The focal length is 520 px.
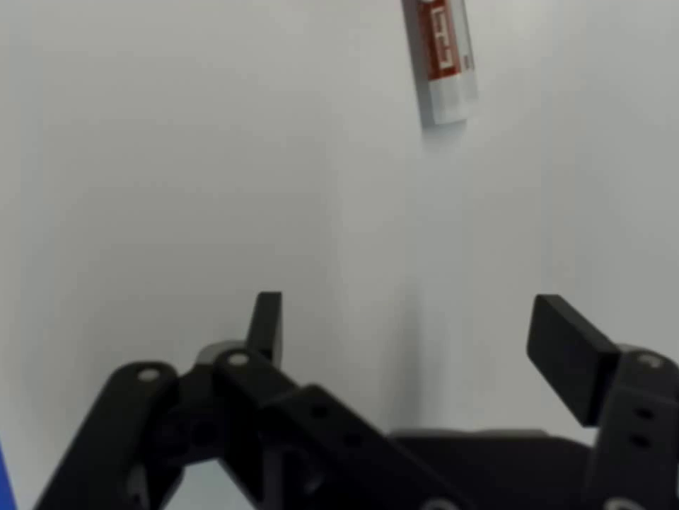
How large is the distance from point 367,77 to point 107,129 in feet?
0.36

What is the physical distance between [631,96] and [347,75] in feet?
0.39

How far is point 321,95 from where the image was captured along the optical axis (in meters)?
0.21

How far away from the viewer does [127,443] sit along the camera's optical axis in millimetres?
88

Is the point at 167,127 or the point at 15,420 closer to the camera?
the point at 167,127

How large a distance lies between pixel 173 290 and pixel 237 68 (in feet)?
0.33

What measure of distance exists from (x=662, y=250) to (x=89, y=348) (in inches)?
10.38

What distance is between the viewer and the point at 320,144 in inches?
8.59

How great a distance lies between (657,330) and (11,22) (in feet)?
1.01

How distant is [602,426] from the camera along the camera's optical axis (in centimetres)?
9.2

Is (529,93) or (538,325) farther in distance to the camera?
(529,93)

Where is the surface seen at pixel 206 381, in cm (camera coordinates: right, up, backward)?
(-3.0, -2.8, -11.5)

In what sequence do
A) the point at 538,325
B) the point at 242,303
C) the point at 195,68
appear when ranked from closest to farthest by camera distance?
the point at 538,325 < the point at 195,68 < the point at 242,303

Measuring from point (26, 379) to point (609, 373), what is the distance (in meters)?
0.24

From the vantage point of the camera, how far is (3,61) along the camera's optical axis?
7.89 inches

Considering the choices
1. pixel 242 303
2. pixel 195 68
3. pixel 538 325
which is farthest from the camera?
pixel 242 303

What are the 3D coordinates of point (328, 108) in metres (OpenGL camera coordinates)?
(-0.005, 0.061, -0.215)

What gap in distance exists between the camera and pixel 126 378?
0.11m

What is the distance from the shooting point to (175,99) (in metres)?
0.21

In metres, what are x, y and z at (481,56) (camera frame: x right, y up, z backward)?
(0.057, 0.080, -0.214)

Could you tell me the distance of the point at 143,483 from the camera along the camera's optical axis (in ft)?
0.28

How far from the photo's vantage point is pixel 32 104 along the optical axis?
0.20 m

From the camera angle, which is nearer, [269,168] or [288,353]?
[269,168]
